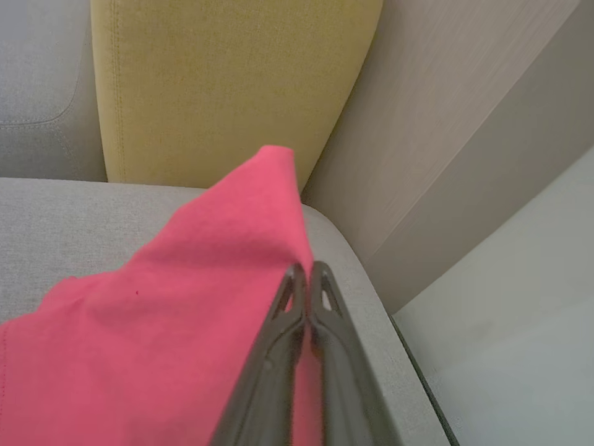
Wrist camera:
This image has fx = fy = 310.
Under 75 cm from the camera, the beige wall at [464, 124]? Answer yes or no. Yes.
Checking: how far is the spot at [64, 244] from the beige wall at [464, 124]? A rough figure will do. ~38 cm.
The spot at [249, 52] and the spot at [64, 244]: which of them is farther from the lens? The spot at [249, 52].
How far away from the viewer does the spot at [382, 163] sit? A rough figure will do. ~41 cm.
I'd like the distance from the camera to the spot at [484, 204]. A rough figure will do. ~39 cm.
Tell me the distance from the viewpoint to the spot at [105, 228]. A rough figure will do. ~28 cm.
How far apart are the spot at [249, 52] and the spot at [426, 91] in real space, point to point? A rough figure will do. ~20 cm.
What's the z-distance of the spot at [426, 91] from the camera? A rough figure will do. ~35 cm.
